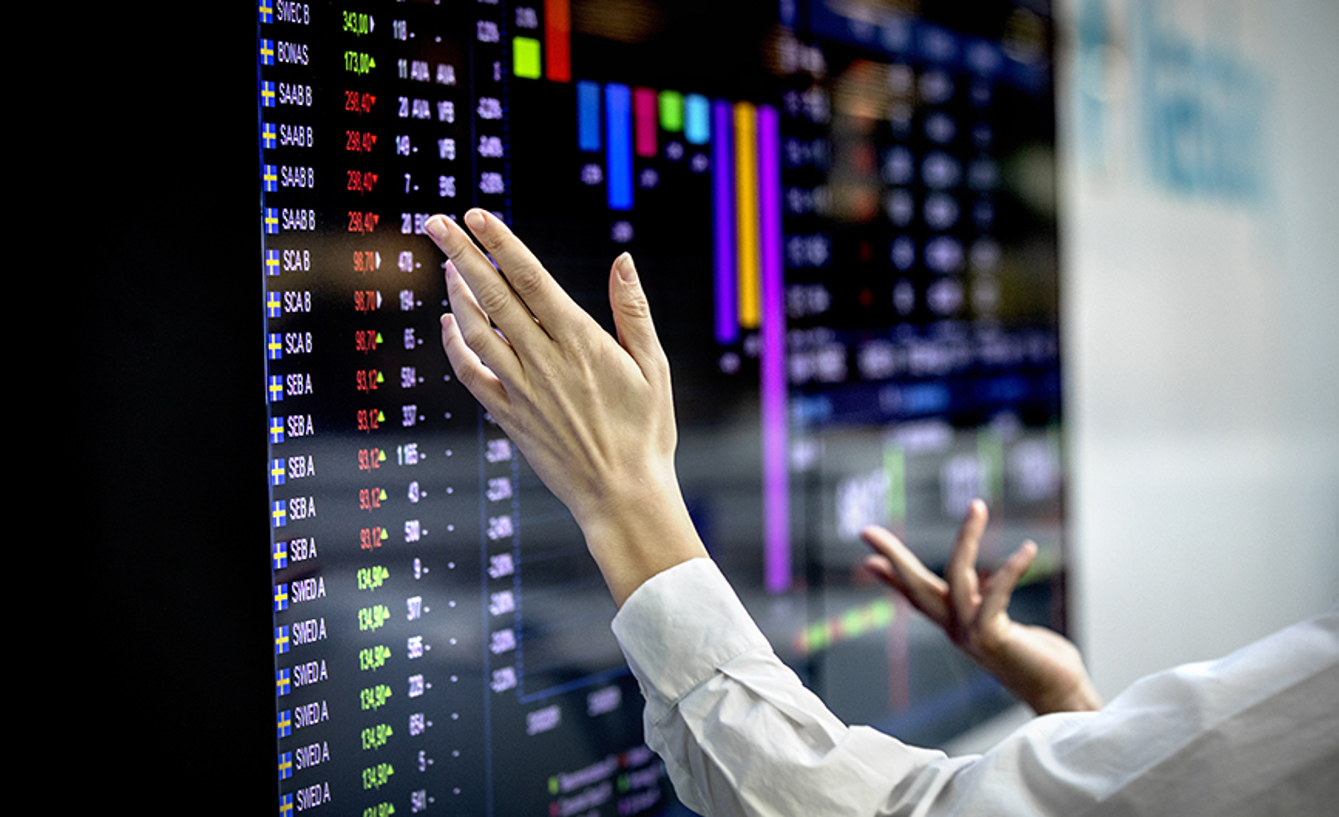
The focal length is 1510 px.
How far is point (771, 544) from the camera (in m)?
1.28
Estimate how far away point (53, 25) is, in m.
0.83
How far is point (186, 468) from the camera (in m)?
0.89
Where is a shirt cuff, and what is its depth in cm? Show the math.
Position in the image: (683, 629)
Edge pixels: (629, 666), (734, 593)
Size in pixels = sqrt((734 - 629)^2 + (666 - 593)^2) = 128 px
Actual size ≈ 7.5 cm
Depth = focal length * actual size / size in pixels = 1510 * 7.5 / 128 = 88.5 cm
